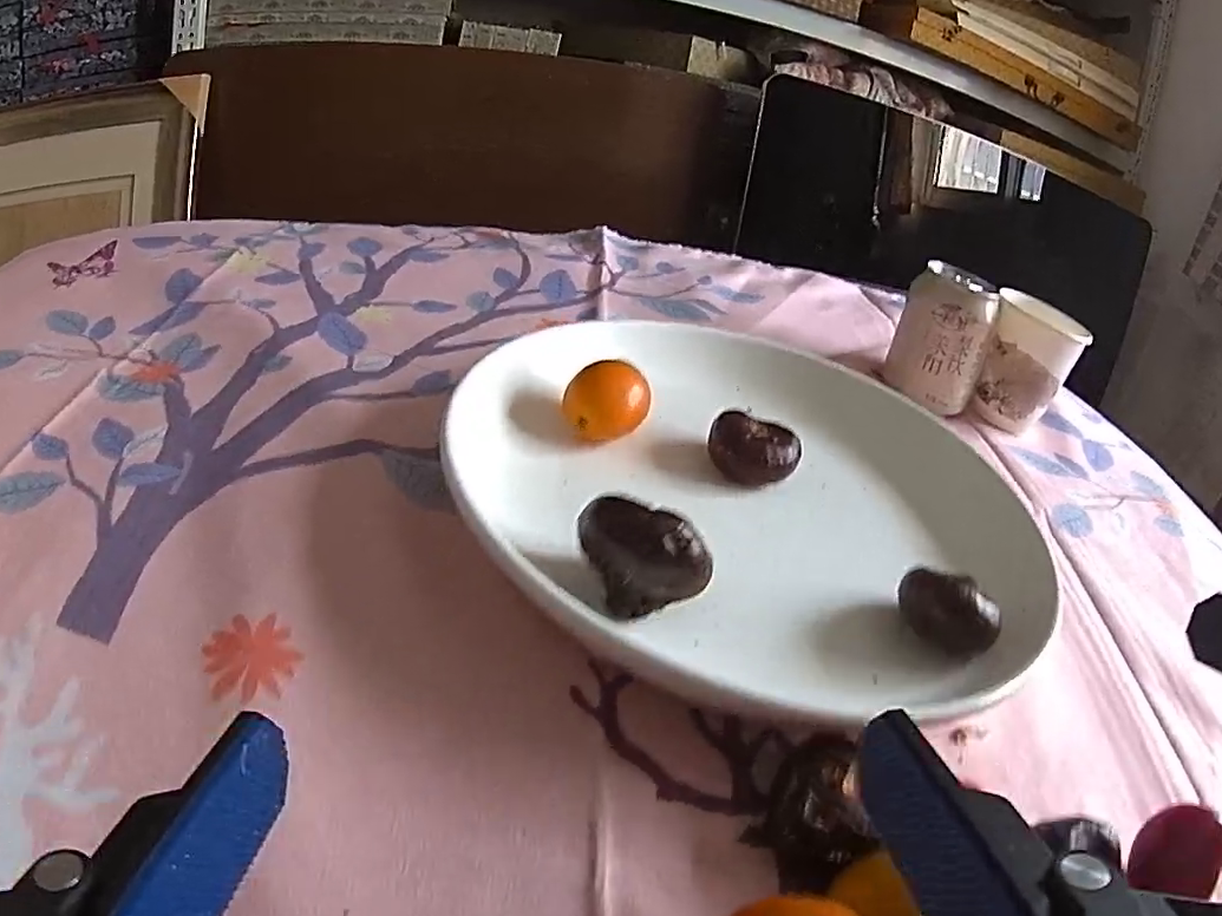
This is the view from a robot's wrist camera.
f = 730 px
A grasp on the dark brown fruit @ [648, 557] requires a jaw opening of about 32 millimetres.
Of the white plate and the paper cup, the one nearer the lens is the white plate.
The z-distance from the camera to the dark brown fruit @ [648, 557] is 215 millimetres.
